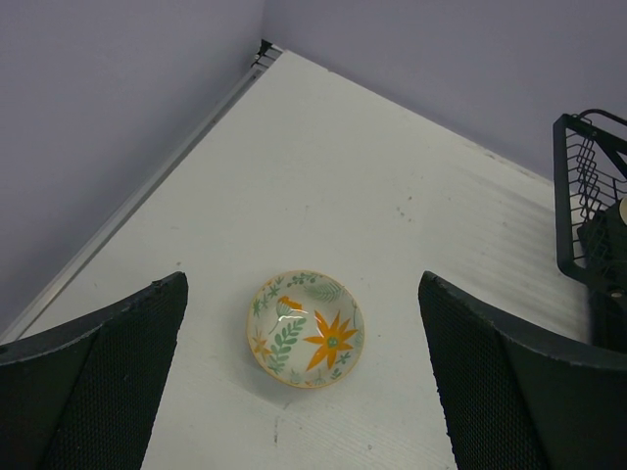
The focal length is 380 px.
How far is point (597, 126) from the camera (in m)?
0.517
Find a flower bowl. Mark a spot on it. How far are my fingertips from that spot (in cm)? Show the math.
Where the fingertips would meet: pixel (298, 301), depth ≈ 14.8 cm
Flower bowl: pixel (306, 328), depth ≈ 42.9 cm
Ahead = object depth − fingertip depth = 42.9 − 14.8 = 28.1 cm
Right of the fingertips ≈ -0.7 cm
Down from the fingertips ≈ 7.7 cm
Distance = √(ahead² + right² + down²) = √(28.1² + (-0.7)² + 7.7²) = 29.1 cm
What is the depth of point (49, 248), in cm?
40.9
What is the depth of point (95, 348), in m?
0.094
